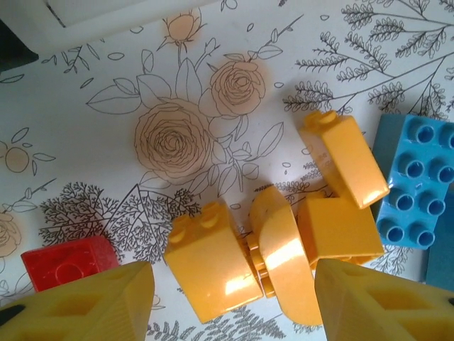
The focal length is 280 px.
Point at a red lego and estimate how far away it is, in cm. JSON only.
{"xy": [67, 263], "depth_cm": 12.5}
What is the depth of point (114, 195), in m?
0.143
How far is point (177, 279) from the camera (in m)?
0.120
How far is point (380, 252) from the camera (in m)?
0.125
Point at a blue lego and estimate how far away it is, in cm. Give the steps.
Pixel: (415, 185)
Edge pixels: (413, 116), (413, 247)
Span in pixels = 247 − 116 = 131 px
True span ≈ 6.5 cm
Distance = focal length × true span ÷ span in pixels = 280 × 6.5 ÷ 131 = 13.9 cm
